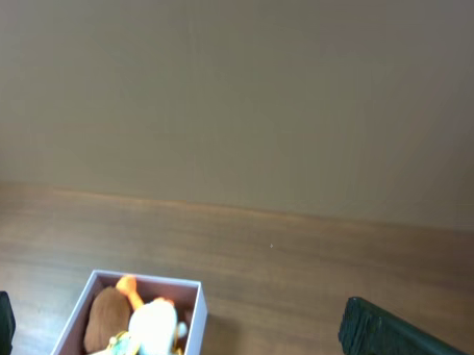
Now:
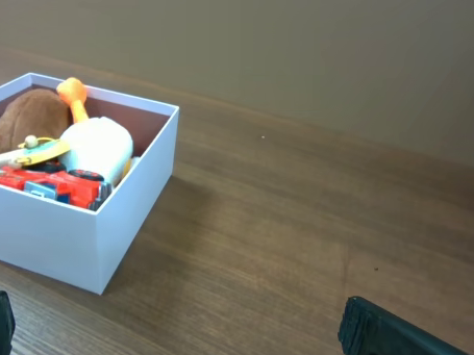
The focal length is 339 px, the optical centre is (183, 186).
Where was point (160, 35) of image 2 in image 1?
[172, 169]
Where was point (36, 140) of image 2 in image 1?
[116, 338]
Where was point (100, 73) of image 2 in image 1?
[133, 201]
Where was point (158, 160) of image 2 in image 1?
[196, 331]
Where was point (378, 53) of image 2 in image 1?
[349, 164]
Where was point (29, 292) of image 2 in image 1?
out of view
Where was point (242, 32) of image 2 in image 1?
[235, 162]
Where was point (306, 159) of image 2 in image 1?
[308, 263]
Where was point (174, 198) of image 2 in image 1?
[213, 337]
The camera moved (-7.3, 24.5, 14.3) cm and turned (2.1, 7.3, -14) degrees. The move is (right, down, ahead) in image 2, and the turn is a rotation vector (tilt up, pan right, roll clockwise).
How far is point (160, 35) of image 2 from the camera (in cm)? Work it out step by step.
Same point in image 1: (172, 169)
Lens distortion: small
Without the rotation = (172, 169) rotated by (-2.1, -7.3, 14) degrees = (132, 174)
Parallax in y = 174 - 35 = 139 px
Pixels from centre = 174 - 186 = -12 px
Depth = (focal length * move down - pixels from centre * move ahead) / parallax = (339 * 24.5 - (-12) * 14.3) / 139 = (8305.5 - (-171.6)) / 139 = 8477.1 / 139 = 61.0 cm
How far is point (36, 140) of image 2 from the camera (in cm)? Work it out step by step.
Same point in image 1: (116, 338)
Lens distortion: small
Without the rotation = (116, 338) rotated by (-2.1, -7.3, 14) degrees = (29, 332)
Parallax in y = 332 - 140 = 192 px
Pixels from centre = 332 - 186 = 146 px
Depth = (focal length * move down - pixels from centre * move ahead) / parallax = (339 * 24.5 - 146 * 14.3) / 192 = (8305.5 - 2087.8) / 192 = 6217.7 / 192 = 32.4 cm
